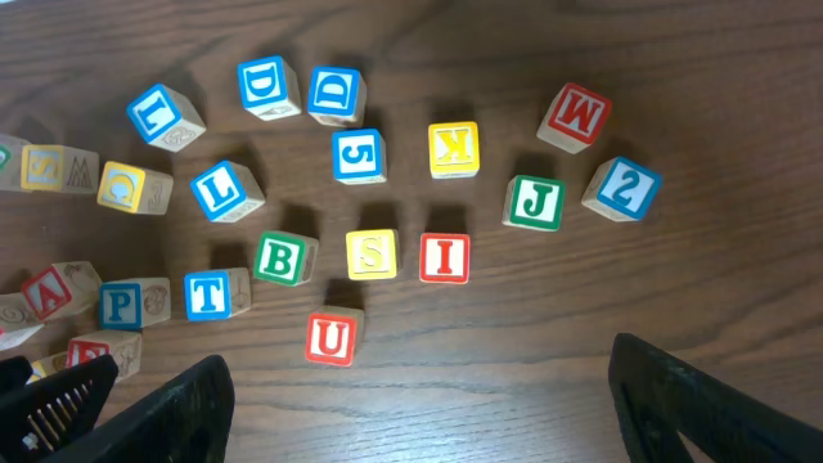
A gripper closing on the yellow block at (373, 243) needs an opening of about 1.2 inches.
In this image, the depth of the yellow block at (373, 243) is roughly 10.2 inches.
